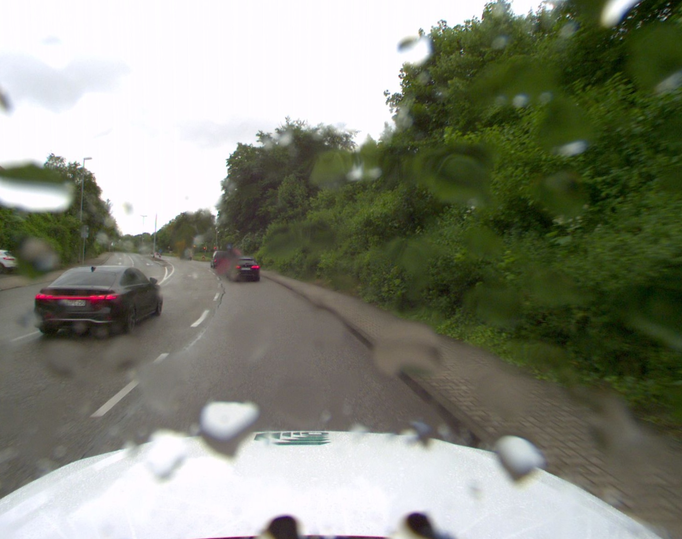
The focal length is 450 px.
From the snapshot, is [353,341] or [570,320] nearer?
[570,320]

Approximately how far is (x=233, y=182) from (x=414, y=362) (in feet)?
183

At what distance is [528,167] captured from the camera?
840 cm

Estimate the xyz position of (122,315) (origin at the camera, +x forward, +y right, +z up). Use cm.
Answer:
(856, -437, -91)

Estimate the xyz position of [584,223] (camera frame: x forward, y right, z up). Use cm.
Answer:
(688, 336, 64)

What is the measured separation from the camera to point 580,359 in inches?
229

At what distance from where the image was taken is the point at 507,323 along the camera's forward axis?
7.27 meters

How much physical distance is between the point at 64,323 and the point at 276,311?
6.38m

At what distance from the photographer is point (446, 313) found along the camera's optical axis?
970 cm

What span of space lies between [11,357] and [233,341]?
3.73 meters

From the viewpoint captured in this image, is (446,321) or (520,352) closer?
(520,352)

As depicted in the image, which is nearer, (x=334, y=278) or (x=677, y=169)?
(x=677, y=169)

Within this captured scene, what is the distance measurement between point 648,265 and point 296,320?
789cm

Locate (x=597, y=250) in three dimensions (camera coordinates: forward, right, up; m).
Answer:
(5.39, 2.76, 0.22)

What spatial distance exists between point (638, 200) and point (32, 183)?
5101 centimetres

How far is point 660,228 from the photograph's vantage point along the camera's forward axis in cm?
480

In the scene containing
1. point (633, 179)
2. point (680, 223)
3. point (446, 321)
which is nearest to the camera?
point (680, 223)

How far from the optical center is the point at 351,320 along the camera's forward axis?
1049 cm

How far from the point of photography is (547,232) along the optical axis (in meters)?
7.82

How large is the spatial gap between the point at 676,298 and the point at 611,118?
363 centimetres

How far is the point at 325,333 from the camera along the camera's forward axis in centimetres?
947

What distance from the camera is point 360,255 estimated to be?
17218 millimetres

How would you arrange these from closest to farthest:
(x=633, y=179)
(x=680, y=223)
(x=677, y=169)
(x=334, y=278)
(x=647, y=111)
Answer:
(x=680, y=223), (x=677, y=169), (x=647, y=111), (x=633, y=179), (x=334, y=278)
